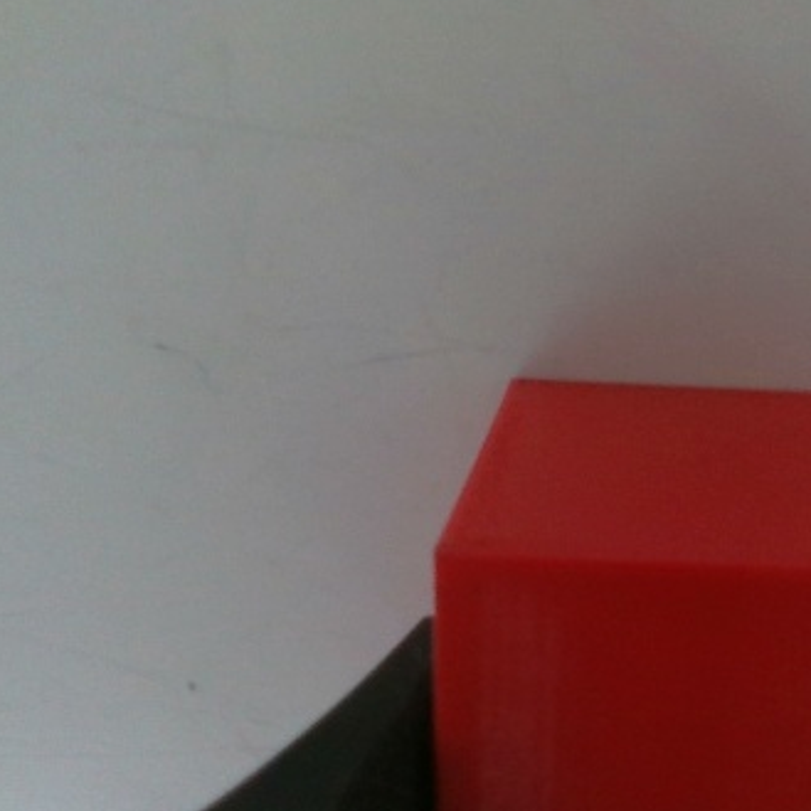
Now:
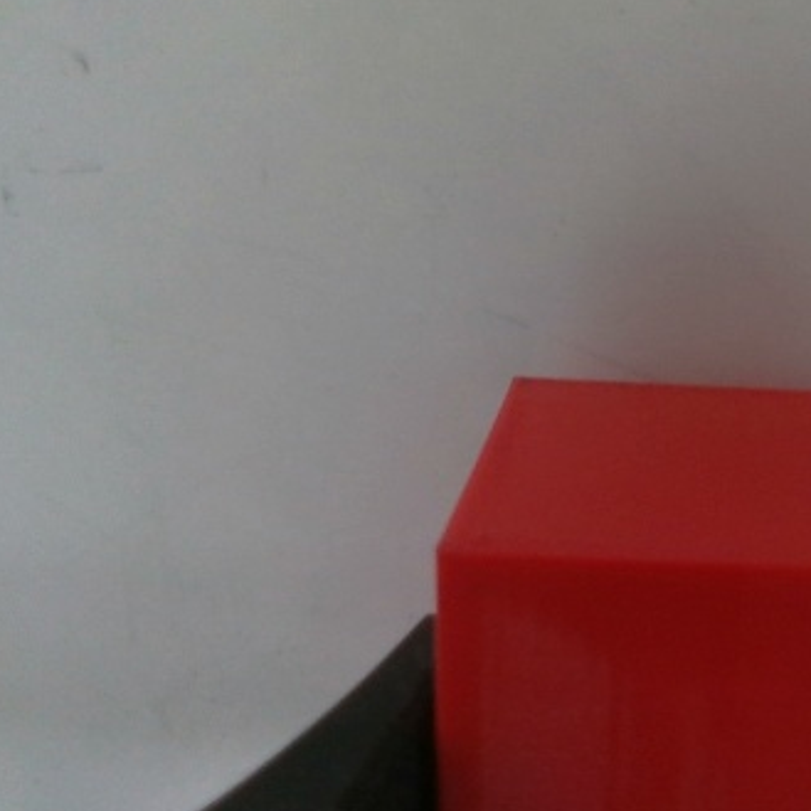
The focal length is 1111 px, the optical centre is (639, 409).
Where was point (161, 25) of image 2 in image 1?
out of view
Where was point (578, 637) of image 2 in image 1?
moved
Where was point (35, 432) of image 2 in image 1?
out of view
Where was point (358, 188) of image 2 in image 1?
out of view
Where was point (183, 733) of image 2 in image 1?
out of view
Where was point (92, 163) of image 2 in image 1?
out of view
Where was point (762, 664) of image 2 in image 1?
moved
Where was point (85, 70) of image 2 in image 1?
out of view
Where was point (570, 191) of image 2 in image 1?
out of view
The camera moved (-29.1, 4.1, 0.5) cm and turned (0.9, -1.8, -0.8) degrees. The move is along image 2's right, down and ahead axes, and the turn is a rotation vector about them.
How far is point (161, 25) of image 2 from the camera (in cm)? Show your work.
Same point in image 1: out of view, so can't triangulate
Depth by eye: about 13.1 cm
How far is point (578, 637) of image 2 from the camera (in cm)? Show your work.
Same point in image 1: it moved, so can't triangulate
Depth by eye: about 8.5 cm
